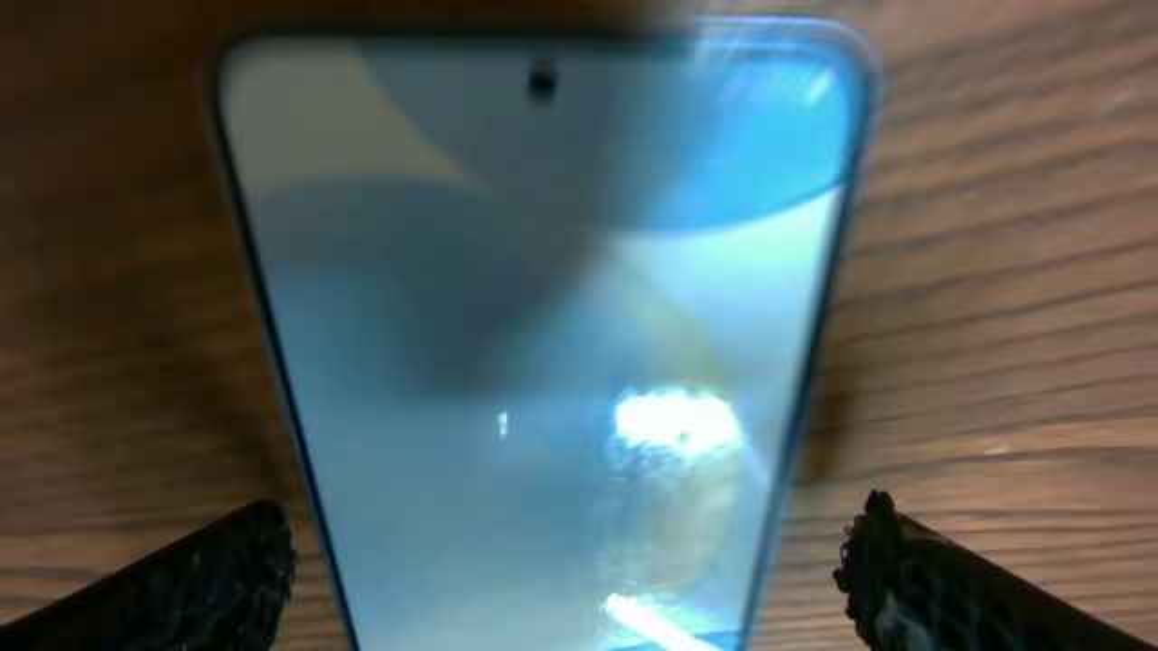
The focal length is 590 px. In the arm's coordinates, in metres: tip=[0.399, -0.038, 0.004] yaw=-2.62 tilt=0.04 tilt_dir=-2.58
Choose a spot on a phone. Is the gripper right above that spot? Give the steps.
Phone: pixel (540, 207)
Going straight down, the gripper lands at: (573, 491)
Error right in the picture: about -0.005 m
Error up in the picture: about 0.052 m
Picture right, in the arm's axes = (cos(yaw), sin(yaw)) = (cos(-2.62), sin(-2.62)) = (-0.867, -0.498)
Picture up, in the arm's axes = (-sin(yaw), cos(yaw)) = (0.498, -0.867)
Move = error right * picture right + error up * picture up = -0.005 * (-0.867, -0.498) + 0.052 * (0.498, -0.867) = (0.030, -0.043) m
Goal = tip + move = (0.399, -0.038) + (0.030, -0.043) = (0.429, -0.081) m
Length of the move = sqrt(0.030^2 + (-0.043)^2) = 0.052 m
Lined up (within 0.02 m)? 0.052 >= 0.02, so no
